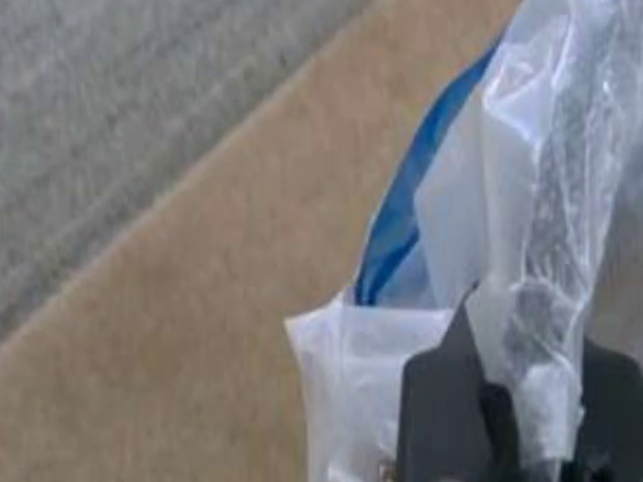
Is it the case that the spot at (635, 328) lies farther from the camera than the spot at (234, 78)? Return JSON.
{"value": false}
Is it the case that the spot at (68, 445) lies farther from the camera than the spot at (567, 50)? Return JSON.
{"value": true}
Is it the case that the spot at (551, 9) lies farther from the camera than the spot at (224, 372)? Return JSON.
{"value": false}
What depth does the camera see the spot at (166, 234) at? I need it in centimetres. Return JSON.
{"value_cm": 59.3}
